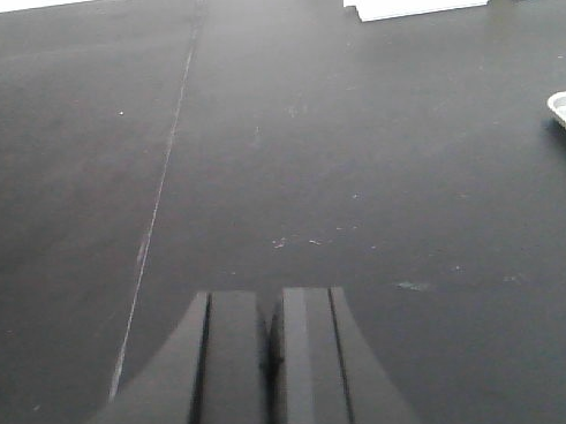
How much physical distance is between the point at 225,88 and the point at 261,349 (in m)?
0.435

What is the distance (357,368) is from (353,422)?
12mm

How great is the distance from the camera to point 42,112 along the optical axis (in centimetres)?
50.9

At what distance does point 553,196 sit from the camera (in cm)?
33.7

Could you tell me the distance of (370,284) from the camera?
30.1 cm

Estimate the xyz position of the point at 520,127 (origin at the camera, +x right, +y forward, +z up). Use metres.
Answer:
(0.164, 0.396, 0.059)

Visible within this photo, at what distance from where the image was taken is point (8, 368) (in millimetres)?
285

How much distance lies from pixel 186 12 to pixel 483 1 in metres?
0.338

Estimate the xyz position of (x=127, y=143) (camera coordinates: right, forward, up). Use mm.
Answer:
(-124, 447, 55)

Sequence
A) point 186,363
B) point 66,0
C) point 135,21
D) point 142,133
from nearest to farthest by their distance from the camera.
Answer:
1. point 186,363
2. point 142,133
3. point 135,21
4. point 66,0

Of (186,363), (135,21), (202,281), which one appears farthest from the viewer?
(135,21)

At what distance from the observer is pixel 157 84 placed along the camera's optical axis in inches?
20.75

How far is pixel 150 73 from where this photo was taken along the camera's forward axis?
551 mm

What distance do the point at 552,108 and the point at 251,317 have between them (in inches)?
13.90

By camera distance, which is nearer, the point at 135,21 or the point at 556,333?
the point at 556,333

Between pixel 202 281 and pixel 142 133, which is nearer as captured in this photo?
pixel 202 281

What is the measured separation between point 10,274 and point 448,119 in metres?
0.313

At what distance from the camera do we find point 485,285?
29.2 centimetres

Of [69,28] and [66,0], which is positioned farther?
[66,0]

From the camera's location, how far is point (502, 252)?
1.008 ft

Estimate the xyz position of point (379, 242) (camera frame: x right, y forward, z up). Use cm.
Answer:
(5.5, 32.5, -1.7)

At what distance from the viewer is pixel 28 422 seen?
0.855 ft

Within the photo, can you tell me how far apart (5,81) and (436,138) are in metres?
0.439
